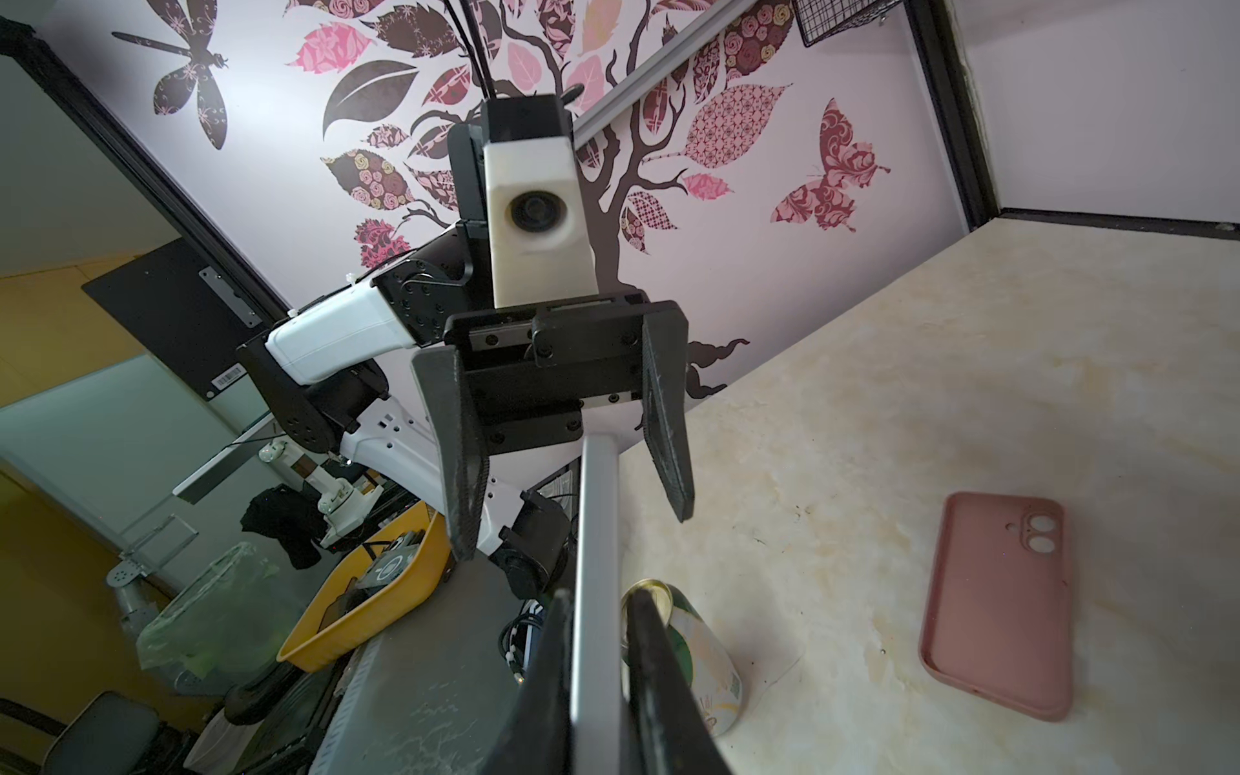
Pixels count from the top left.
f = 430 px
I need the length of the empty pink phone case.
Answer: 15.4 cm.
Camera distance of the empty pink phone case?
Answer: 31.1 cm.
